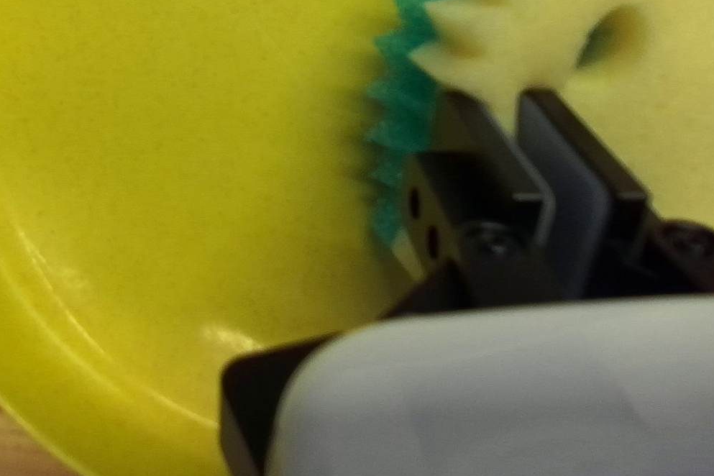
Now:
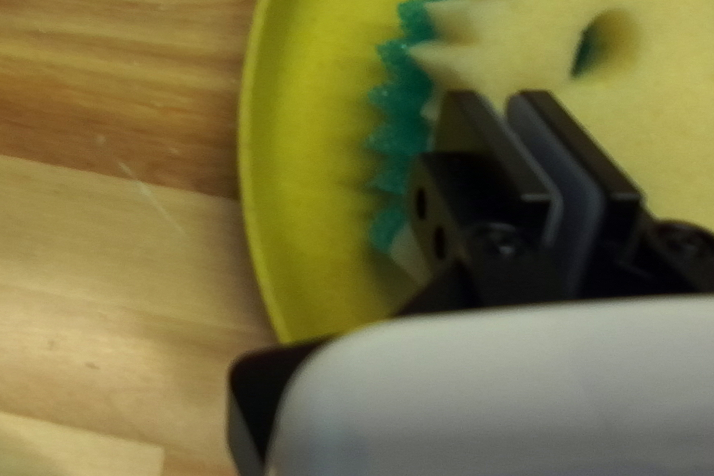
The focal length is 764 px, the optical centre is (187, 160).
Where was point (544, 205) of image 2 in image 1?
on the gripper
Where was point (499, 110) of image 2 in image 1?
moved
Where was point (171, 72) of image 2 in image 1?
out of view
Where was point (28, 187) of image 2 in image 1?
out of view
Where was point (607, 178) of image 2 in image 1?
on the gripper
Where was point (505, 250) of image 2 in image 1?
on the gripper
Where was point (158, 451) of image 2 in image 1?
out of view
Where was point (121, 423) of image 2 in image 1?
out of view
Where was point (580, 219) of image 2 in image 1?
on the gripper
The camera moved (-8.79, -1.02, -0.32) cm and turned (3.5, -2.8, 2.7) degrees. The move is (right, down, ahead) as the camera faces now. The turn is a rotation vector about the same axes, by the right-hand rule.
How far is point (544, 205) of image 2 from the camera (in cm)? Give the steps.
In image 1: it moves with the camera, so can't triangulate
Depth by eye: about 11.5 cm
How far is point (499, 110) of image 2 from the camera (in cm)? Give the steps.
In image 1: it moved, so can't triangulate
Depth by eye: about 15.4 cm
